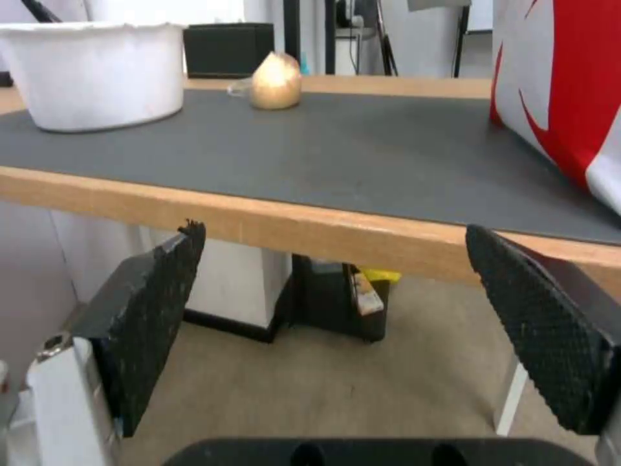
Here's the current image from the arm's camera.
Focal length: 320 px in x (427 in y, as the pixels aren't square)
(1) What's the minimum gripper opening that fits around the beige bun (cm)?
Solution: ~7.6 centimeters
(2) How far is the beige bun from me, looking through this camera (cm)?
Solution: ~46.8 centimeters
